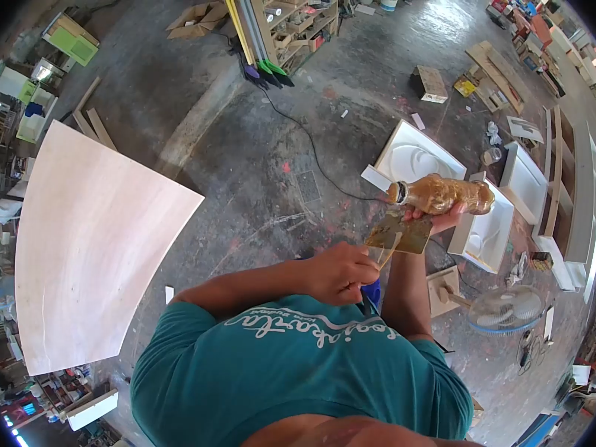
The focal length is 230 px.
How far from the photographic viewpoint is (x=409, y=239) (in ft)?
1.04

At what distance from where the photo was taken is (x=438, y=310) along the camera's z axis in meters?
1.30

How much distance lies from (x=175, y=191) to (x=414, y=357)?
143.2 cm

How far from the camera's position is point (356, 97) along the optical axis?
4.960ft

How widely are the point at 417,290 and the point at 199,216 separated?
1504 millimetres

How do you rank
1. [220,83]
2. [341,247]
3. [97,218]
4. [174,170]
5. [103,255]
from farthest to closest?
[174,170] → [220,83] → [103,255] → [97,218] → [341,247]

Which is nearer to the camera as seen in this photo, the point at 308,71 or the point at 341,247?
the point at 341,247

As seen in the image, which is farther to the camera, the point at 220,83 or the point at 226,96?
the point at 226,96

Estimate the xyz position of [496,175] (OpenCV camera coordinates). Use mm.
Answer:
(1592, -399, 1296)

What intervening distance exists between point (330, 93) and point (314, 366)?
1734 mm

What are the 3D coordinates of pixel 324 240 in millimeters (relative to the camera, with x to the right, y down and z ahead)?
(174, 109, 1491)

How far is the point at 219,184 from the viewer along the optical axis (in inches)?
60.39

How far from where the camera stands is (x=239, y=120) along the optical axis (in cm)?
154.1

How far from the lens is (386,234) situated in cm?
36.4

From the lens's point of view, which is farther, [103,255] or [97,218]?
[103,255]

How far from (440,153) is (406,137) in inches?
11.11

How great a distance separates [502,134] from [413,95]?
3.177 ft

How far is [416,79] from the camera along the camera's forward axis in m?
1.48

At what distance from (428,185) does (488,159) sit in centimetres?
176.1

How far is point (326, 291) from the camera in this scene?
312 millimetres

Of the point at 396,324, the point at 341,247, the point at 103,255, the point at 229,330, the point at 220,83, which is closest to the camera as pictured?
the point at 229,330

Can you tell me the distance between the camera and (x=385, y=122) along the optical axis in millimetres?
1506

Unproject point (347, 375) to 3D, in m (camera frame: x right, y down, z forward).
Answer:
(0.055, 0.167, 0.209)
